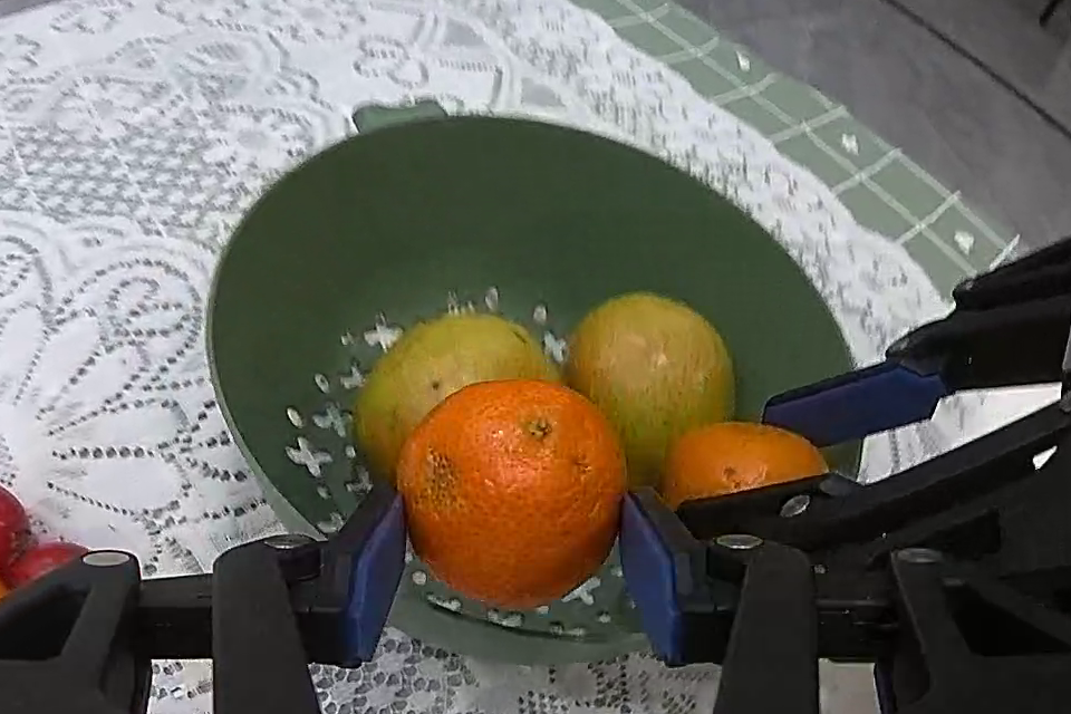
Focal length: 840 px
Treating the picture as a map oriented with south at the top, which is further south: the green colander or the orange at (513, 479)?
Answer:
the green colander
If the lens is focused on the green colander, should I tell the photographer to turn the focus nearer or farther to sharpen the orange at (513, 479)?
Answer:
nearer
